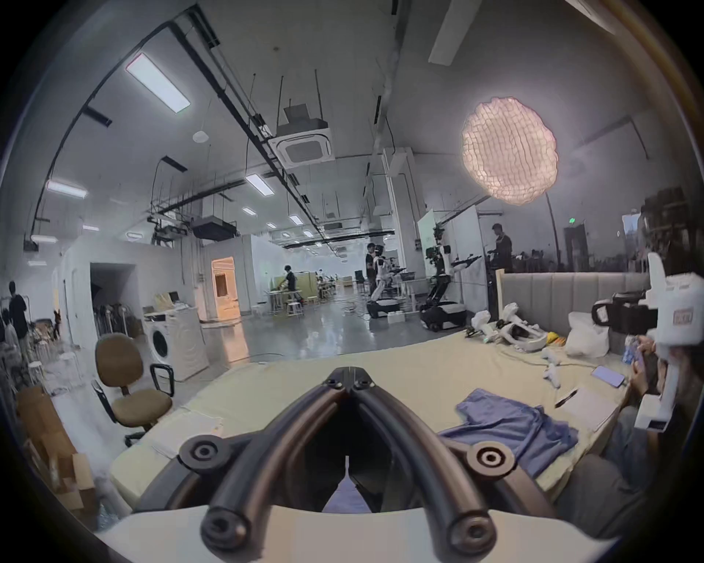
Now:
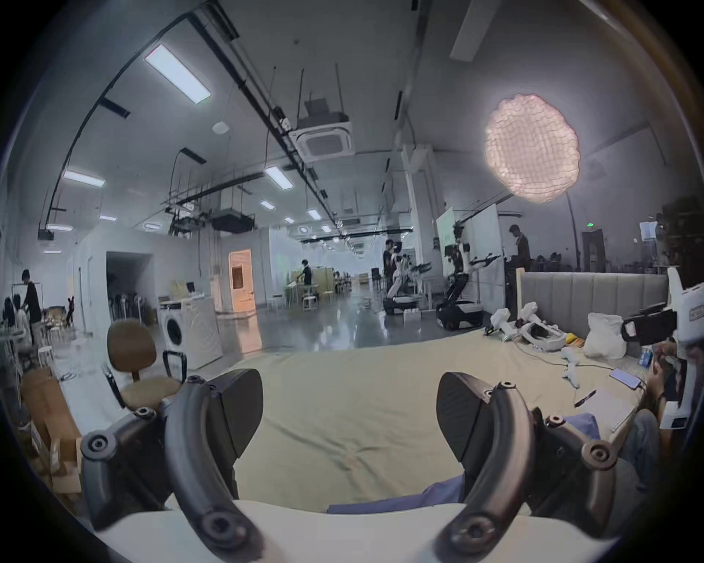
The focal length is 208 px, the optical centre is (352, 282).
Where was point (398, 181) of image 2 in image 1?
[379, 184]
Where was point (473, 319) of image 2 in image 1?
[457, 319]
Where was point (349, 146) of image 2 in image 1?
[329, 152]
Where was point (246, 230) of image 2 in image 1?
[228, 237]
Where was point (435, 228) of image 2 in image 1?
[416, 230]
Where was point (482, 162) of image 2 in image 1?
[461, 164]
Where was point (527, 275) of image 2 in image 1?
[506, 276]
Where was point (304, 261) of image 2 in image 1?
[287, 266]
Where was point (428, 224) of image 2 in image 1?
[409, 226]
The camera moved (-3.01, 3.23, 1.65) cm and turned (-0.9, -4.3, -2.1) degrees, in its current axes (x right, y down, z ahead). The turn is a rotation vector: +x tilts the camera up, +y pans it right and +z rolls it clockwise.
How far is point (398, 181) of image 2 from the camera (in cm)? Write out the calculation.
In image 1: (379, 184)
Lens distortion: too large to triangulate
Depth by eye ≈ 690.7 cm
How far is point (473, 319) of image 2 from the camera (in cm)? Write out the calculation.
In image 1: (457, 319)
Lens distortion: too large to triangulate
Depth by eye ≈ 264.9 cm
